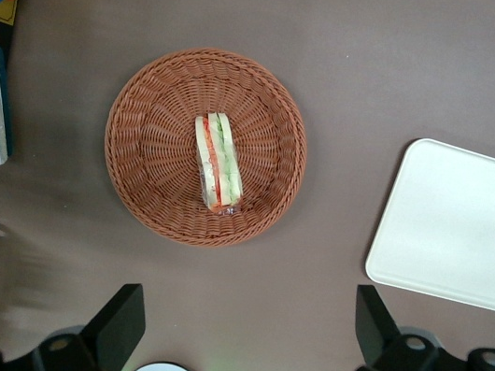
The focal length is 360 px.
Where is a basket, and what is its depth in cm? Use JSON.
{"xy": [147, 170], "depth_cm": 57.5}
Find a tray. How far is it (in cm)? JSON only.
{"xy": [473, 226], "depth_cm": 63.4}
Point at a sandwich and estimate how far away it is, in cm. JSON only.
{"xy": [219, 160], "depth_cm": 49.9}
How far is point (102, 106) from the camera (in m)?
0.563
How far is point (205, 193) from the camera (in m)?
0.503
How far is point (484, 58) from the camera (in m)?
0.578
